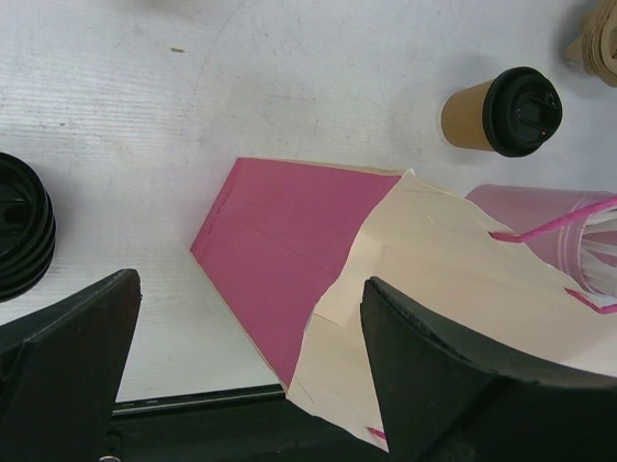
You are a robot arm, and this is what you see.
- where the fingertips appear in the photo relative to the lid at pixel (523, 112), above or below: below
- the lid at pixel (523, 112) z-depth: 42.1 centimetres
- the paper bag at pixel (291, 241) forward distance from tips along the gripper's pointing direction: 6.7 centimetres
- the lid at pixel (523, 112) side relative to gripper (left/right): right
